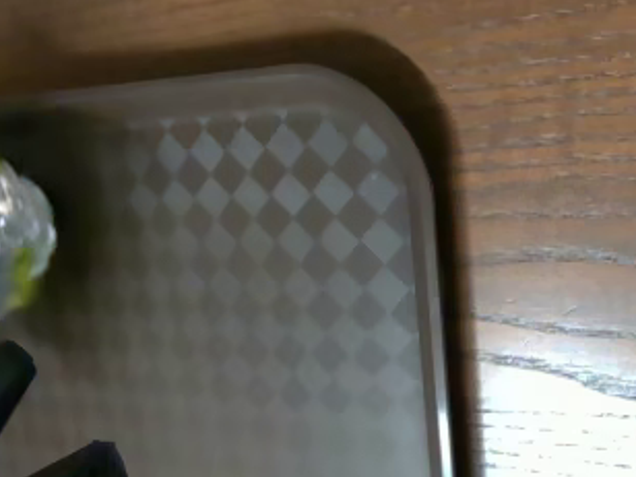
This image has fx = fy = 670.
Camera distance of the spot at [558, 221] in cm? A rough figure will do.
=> 21
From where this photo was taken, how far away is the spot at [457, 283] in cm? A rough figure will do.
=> 23
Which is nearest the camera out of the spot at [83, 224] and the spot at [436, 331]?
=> spot at [436, 331]
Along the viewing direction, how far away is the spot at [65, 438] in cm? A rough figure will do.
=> 35
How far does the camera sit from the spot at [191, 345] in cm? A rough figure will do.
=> 29
